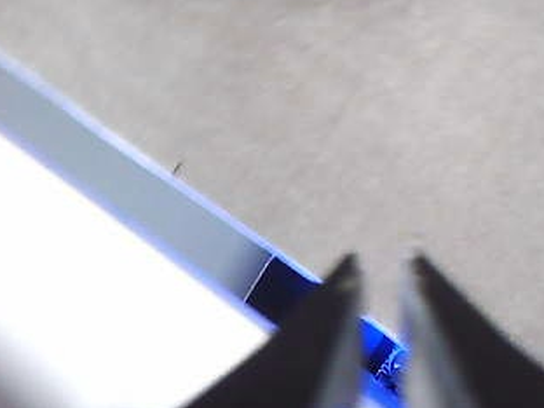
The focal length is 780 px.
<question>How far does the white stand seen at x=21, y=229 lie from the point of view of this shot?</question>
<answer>51.8 cm.</answer>
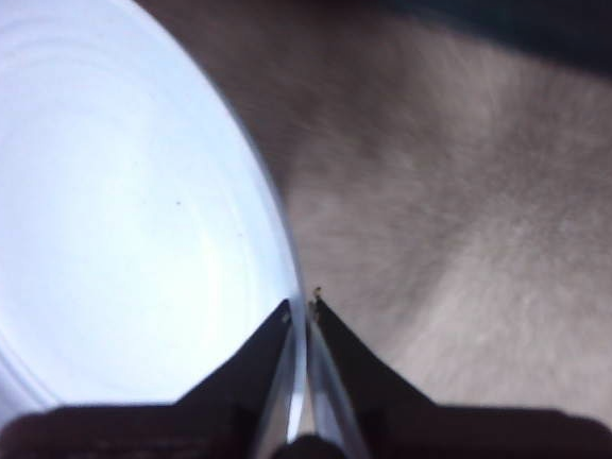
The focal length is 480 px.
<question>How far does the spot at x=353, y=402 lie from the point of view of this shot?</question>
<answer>8.1 cm.</answer>
